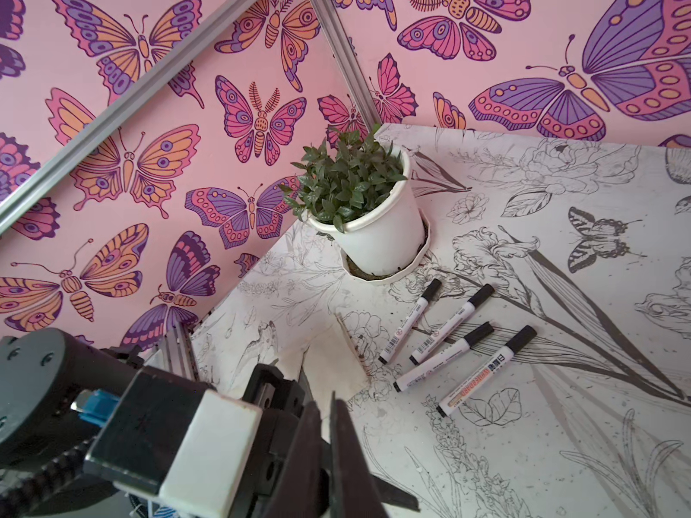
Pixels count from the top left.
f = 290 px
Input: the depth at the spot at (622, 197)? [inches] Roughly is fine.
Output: 15 inches
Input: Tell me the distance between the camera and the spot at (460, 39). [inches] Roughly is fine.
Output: 20 inches
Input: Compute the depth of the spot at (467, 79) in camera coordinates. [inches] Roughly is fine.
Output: 21 inches
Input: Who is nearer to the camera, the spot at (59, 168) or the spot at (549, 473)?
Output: the spot at (549, 473)
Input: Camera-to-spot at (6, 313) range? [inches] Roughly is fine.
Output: 20 inches
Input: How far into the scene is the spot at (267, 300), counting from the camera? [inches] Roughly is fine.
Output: 24 inches
